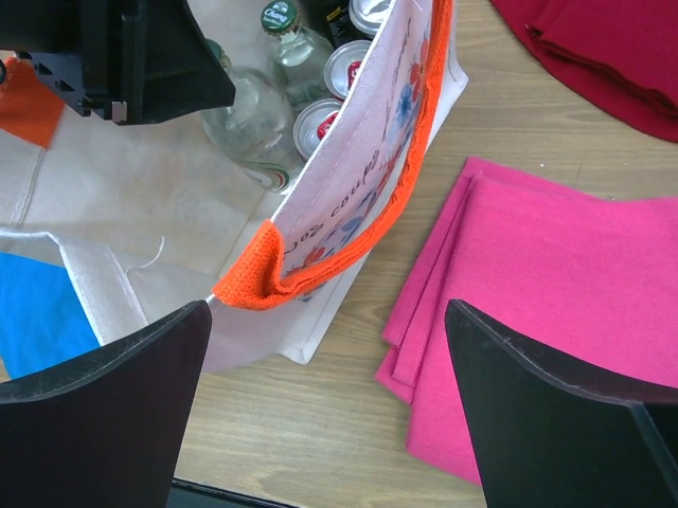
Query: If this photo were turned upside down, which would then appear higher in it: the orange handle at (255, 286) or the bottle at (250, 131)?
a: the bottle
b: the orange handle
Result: b
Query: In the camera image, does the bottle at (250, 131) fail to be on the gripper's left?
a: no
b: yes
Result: a
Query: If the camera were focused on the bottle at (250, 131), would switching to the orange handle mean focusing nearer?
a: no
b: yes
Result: b
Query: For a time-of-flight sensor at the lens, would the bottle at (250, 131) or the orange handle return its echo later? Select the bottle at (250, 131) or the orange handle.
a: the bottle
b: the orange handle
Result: a
